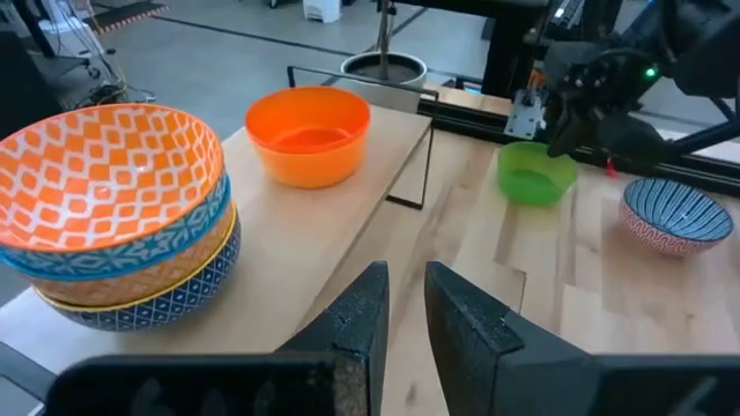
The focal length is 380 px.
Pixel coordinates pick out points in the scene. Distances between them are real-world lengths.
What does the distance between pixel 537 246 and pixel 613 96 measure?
206 millimetres

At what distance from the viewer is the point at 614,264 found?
47.6 cm

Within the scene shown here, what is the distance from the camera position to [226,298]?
0.265 m

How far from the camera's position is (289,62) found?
2947mm

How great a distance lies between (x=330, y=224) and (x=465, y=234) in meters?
0.254

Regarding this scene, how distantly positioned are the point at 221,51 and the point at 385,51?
299.7 centimetres

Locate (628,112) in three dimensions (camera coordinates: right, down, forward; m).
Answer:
(0.256, -0.099, 0.371)

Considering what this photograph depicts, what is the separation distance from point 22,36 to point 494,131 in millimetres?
3813

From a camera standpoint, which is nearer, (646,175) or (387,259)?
(387,259)

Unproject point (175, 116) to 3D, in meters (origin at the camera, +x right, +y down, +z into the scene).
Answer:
(-0.127, -0.061, 0.238)

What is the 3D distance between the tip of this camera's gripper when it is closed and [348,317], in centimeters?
4.1

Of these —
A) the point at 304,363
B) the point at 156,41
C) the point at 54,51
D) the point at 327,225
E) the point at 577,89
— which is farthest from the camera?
the point at 156,41

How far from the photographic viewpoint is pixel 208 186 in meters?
0.197

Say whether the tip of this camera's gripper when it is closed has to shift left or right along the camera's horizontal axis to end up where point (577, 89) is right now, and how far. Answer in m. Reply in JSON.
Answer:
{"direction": "right", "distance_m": 0.201}

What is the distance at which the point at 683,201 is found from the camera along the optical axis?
509 mm

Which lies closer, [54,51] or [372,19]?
[54,51]

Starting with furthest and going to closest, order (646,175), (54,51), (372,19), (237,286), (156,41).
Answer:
(372,19), (156,41), (54,51), (646,175), (237,286)

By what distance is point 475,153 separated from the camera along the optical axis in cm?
65.5

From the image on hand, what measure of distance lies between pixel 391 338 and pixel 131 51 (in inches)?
143.94

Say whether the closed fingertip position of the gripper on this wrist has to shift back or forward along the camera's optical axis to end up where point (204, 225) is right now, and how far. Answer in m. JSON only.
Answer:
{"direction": "forward", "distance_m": 0.091}

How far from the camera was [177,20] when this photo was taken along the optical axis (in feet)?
11.896

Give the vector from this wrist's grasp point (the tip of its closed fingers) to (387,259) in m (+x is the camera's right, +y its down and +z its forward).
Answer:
(0.009, 0.042, 0.372)

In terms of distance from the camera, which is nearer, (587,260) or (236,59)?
(587,260)

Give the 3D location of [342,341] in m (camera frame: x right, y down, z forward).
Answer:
(-0.005, 0.021, 0.062)

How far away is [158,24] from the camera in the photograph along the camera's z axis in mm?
3513

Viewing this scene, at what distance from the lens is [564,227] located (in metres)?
0.525

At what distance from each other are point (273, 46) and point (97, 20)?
166.0cm
